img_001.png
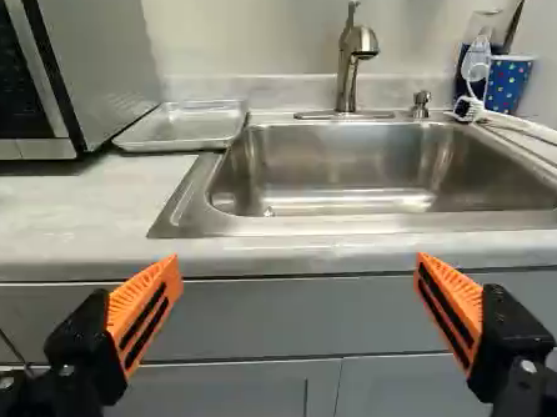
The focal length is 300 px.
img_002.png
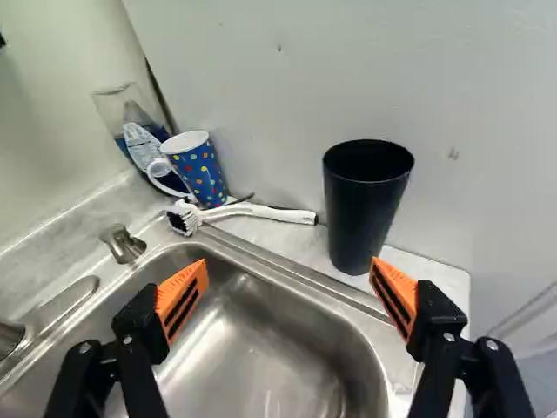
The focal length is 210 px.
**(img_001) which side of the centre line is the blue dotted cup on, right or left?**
Right

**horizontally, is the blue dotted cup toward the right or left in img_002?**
Left

